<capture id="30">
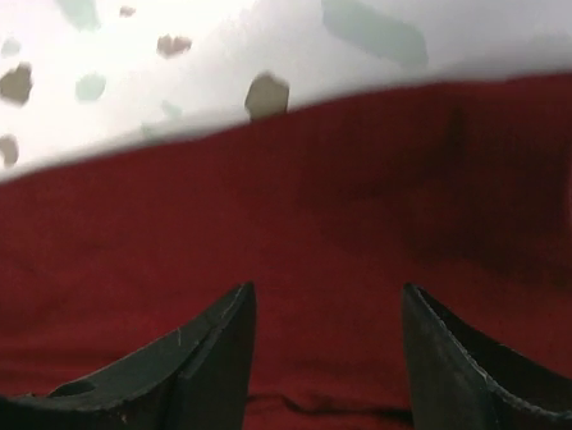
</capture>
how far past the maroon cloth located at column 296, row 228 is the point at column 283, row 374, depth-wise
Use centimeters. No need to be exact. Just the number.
3

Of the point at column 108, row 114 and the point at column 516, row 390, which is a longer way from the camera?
point at column 108, row 114

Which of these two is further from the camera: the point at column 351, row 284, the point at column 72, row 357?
point at column 72, row 357

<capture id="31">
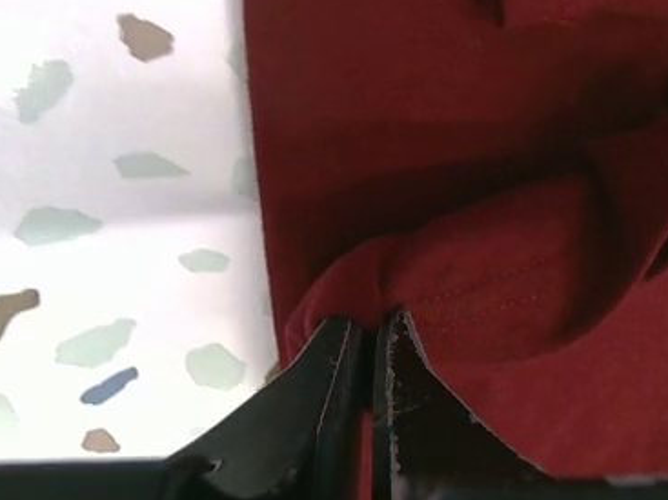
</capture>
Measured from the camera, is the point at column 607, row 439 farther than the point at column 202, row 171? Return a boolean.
true

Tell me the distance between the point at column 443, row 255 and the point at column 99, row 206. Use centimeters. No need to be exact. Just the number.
8

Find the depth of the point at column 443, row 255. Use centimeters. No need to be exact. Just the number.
15

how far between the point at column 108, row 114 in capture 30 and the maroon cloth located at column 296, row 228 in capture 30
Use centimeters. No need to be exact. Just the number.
7

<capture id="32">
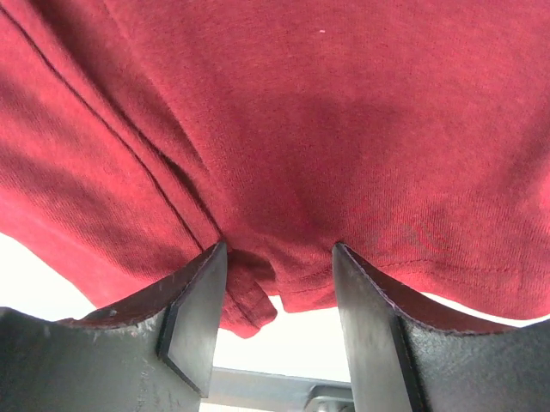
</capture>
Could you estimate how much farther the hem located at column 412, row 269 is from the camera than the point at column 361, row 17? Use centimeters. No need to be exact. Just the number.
6

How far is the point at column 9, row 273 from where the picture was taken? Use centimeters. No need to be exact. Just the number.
19

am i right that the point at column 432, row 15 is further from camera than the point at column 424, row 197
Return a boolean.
false

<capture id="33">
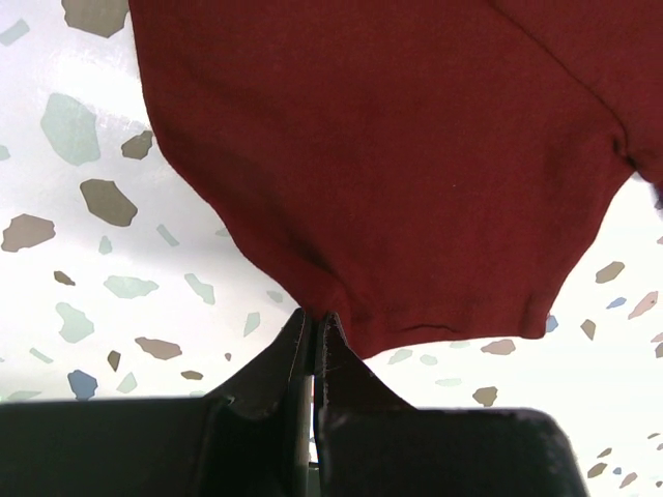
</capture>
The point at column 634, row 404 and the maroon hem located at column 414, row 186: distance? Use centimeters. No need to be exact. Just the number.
24

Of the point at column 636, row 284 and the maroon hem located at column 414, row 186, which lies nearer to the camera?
maroon hem located at column 414, row 186

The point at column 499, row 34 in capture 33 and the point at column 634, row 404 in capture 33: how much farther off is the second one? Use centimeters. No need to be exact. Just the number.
13

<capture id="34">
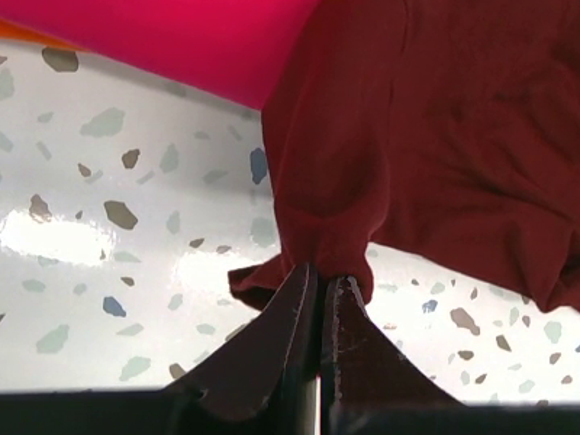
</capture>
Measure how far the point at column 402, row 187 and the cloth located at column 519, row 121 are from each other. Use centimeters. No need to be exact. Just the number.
10

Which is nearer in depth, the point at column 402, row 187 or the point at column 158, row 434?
point at column 158, row 434

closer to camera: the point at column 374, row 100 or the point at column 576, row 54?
point at column 374, row 100

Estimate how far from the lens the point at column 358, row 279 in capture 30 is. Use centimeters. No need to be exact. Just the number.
18

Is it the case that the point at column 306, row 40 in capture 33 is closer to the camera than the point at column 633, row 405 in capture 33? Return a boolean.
true

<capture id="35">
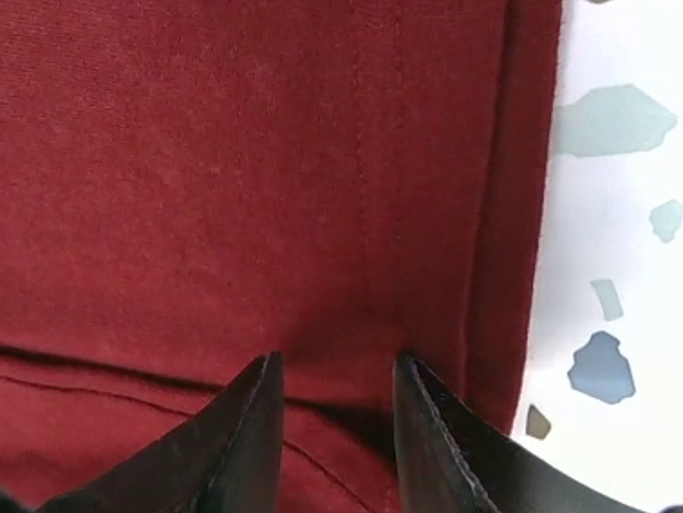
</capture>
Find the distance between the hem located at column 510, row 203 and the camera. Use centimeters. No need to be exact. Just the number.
11

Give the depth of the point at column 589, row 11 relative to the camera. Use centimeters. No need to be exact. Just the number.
9

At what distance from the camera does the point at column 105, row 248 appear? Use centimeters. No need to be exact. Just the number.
14

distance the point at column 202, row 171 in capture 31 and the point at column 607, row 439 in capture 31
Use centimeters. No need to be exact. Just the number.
16

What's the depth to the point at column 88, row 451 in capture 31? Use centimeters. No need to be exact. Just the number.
20

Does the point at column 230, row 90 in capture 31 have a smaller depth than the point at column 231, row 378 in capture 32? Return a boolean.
true

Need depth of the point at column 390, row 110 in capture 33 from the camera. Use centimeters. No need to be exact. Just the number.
15

